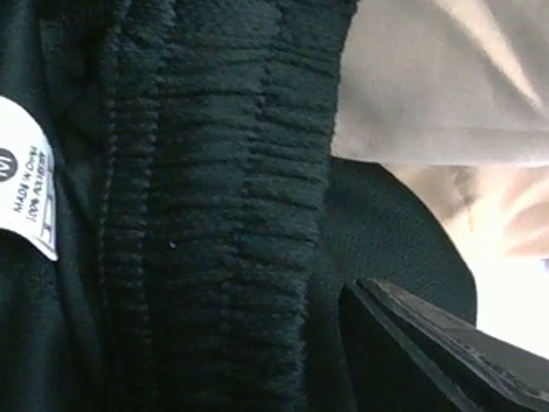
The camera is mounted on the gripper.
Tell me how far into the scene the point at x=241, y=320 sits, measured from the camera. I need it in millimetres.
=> 130
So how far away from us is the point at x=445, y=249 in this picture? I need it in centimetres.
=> 21.5
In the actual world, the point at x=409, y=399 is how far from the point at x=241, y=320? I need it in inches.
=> 1.2
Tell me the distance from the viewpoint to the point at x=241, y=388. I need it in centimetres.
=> 13.2
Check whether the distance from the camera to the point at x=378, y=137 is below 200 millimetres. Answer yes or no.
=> Yes.
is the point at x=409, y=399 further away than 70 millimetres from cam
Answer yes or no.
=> Yes.
